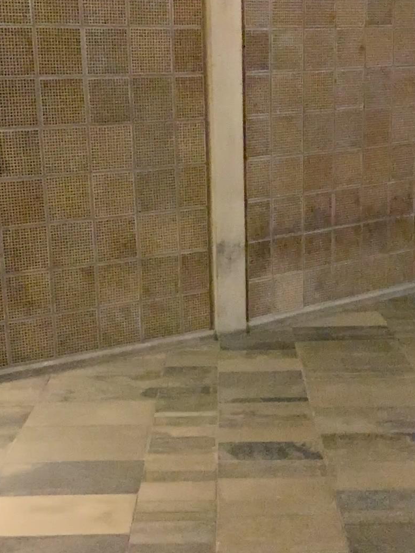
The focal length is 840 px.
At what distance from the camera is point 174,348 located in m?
4.89

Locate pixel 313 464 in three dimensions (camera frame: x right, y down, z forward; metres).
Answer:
(0.44, 0.78, 3.52)

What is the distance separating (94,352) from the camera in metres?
4.79

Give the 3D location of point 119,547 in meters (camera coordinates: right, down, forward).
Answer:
(-0.31, 0.94, 2.96)

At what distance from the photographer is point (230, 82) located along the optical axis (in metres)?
4.79

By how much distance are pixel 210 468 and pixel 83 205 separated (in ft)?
5.64

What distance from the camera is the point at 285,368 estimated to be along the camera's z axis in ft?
15.0

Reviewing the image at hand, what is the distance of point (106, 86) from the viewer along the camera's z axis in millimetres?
4474

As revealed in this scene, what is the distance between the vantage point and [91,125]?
448cm

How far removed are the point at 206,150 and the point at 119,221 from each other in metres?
0.66

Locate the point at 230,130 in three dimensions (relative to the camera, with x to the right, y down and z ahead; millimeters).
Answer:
(131, -847, 4850)

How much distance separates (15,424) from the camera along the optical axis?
3.97m

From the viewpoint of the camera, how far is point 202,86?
15.6ft

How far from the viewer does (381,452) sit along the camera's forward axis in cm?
359
